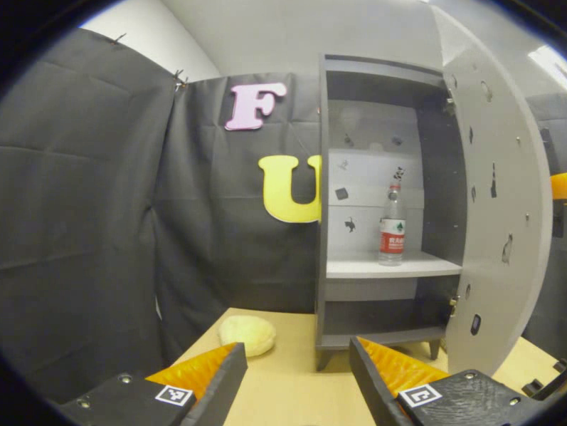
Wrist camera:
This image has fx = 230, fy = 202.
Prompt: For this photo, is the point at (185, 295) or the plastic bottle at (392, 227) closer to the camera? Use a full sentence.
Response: Of the two, the point at (185, 295) and the plastic bottle at (392, 227), the one nearest the camera is the plastic bottle at (392, 227).

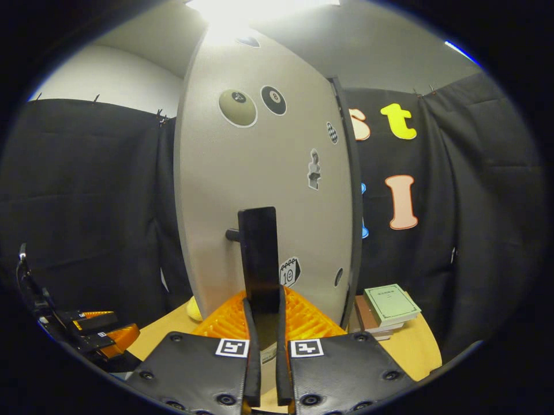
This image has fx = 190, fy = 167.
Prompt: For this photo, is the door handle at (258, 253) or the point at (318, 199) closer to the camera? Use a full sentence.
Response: Of the two, the door handle at (258, 253) and the point at (318, 199), the one nearest the camera is the door handle at (258, 253).

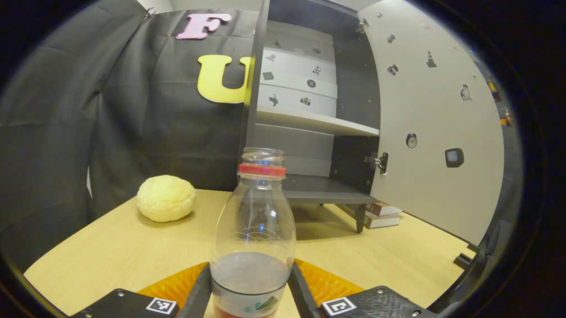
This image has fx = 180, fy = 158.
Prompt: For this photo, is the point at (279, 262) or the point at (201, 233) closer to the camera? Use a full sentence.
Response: Of the two, the point at (279, 262) and the point at (201, 233), the one nearest the camera is the point at (279, 262).

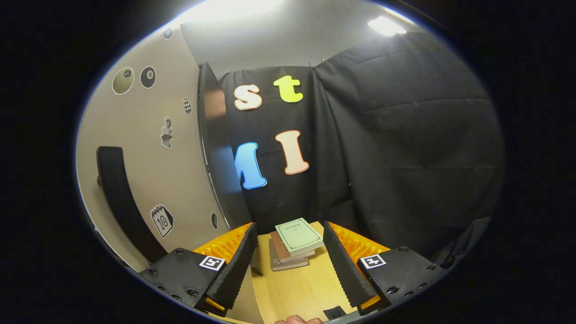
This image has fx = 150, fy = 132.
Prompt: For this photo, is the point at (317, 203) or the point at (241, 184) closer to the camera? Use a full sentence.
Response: Of the two, the point at (317, 203) and the point at (241, 184), the one nearest the camera is the point at (241, 184).

